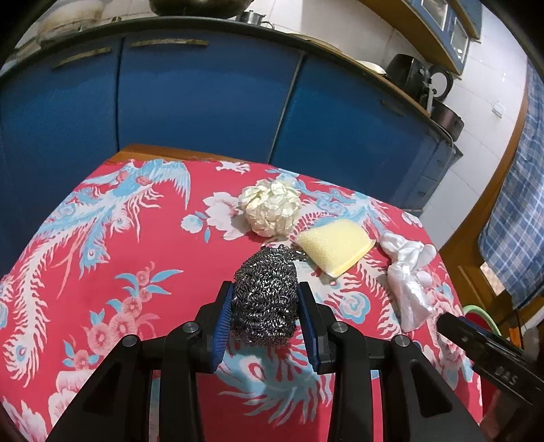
**Is the crumpled cream paper ball narrow enough for the fingers, given they open to 27mm?
Options: No | Yes**
No

**Would you say the yellow sponge is closer to the viewer than the steel wool scourer, or farther from the viewer?
Options: closer | farther**
farther

**Can you tell whether the crumpled cream paper ball is farther from the camera or closer to it than the steel wool scourer?
Options: closer | farther**
farther

**quick one: in the image, would the crumpled cream paper ball go down or up to get to the steel wool scourer?
Options: up | down**
down

